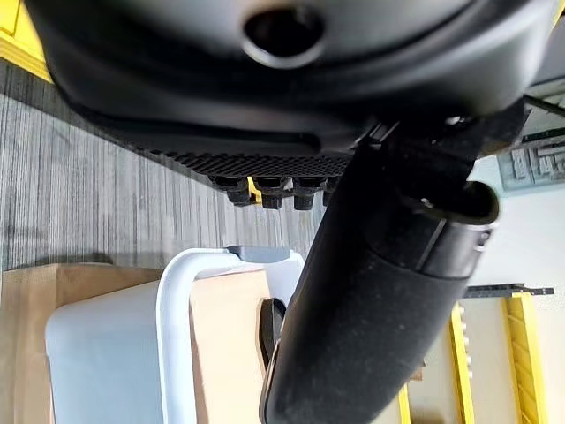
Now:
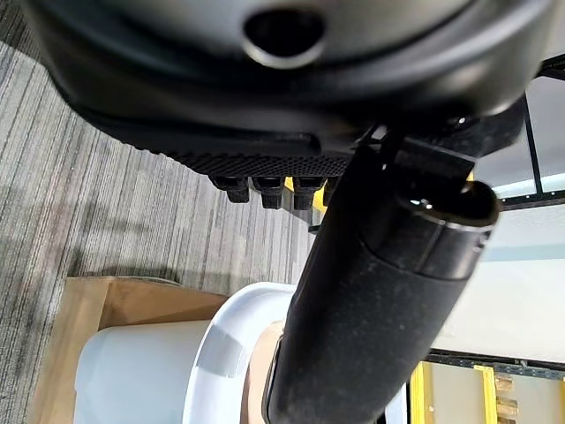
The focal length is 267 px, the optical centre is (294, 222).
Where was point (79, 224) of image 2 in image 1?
[3, 222]
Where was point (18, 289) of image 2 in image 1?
out of view
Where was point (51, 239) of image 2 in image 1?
out of view
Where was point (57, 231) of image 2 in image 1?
out of view
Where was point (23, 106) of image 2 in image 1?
out of view
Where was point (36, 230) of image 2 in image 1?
out of view
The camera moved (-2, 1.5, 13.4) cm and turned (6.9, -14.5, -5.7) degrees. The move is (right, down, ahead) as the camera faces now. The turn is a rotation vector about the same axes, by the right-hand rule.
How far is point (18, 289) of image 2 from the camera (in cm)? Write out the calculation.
Same point in image 1: out of view, so can't triangulate
Depth by eye ≈ 39.4 cm
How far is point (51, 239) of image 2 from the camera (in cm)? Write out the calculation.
Same point in image 1: out of view, so can't triangulate
Depth by eye ≈ 43.3 cm
